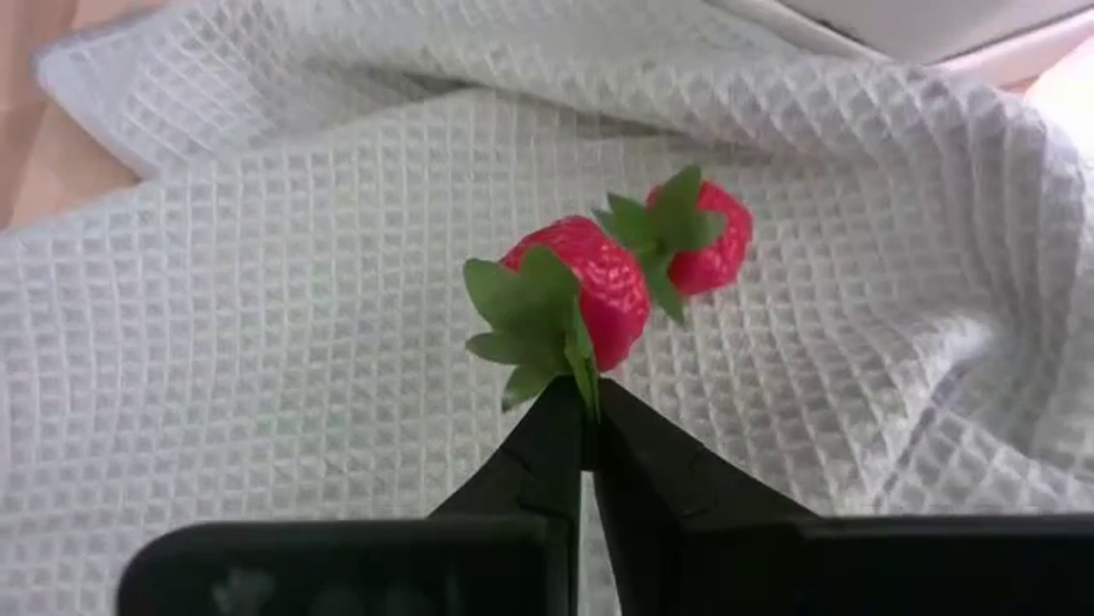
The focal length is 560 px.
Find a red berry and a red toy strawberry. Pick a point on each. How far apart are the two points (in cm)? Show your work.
Red berry: at (602, 264), depth ≈ 12.1 cm
Red toy strawberry: at (559, 298), depth ≈ 11.5 cm
Offset across the image ≈ 1.2 cm
Depth offset = 12.1 - 11.5 = 0.6 cm
Distance = sqrt(offset across the image^2 + depth offset^2) = sqrt(1.2^2 + 0.6^2) = 1.3 cm
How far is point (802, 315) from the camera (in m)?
0.15
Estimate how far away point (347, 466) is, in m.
0.15
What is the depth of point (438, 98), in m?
0.18
